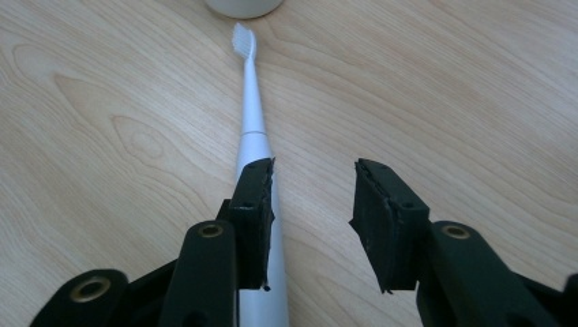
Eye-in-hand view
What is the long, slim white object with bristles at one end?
A toothbrush
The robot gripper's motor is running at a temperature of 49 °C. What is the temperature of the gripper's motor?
The gripper's motor is at 49 °C.
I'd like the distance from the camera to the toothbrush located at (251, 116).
The depth of the toothbrush located at (251, 116) is 18.8cm.
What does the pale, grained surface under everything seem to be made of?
It seems to be made of wood or a wood-look laminate.
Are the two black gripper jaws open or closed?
The jaws are open, with a gap between them.
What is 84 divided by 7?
Twelve
